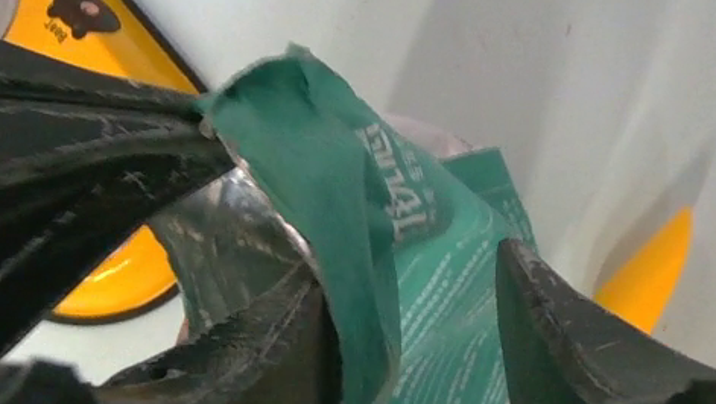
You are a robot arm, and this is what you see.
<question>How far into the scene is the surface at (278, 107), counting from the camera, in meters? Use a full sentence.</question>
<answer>Measured from the camera, the surface at (278, 107) is 0.137 metres away.</answer>
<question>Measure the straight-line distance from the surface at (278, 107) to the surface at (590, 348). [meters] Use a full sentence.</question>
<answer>From the surface at (278, 107) to the surface at (590, 348) it is 0.081 metres.</answer>
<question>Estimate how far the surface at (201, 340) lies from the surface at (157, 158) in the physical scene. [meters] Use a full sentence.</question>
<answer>Measured point to point, the surface at (157, 158) and the surface at (201, 340) are 0.053 metres apart.</answer>
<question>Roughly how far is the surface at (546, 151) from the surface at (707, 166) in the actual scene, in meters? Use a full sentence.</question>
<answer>A straight line from the surface at (546, 151) to the surface at (707, 166) would be 0.120 metres long.</answer>
